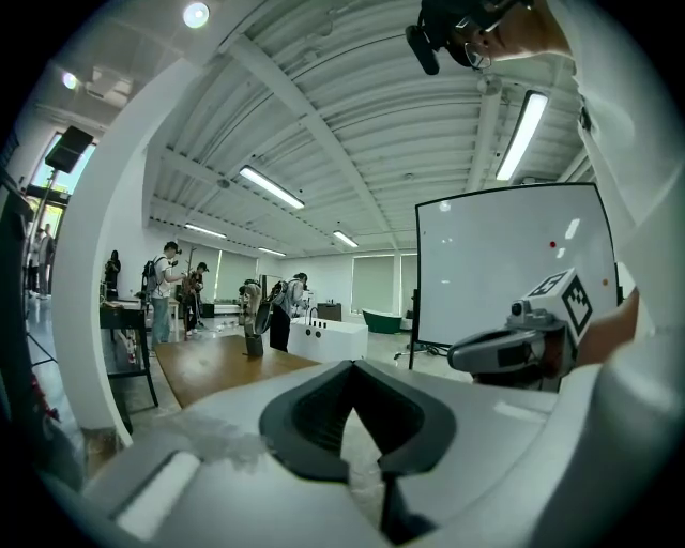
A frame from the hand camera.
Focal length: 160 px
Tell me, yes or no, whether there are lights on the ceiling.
Yes, there are.
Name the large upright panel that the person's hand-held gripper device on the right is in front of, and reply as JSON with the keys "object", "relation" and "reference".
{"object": "hand-held gripper device", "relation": "in front of", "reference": "whiteboard"}
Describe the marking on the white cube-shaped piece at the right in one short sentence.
It has black-and-white square patterns that look like printed tracking markers.
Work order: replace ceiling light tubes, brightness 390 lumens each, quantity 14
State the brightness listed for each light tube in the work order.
390 lumens
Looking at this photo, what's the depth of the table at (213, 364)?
about 55.2 centimeters
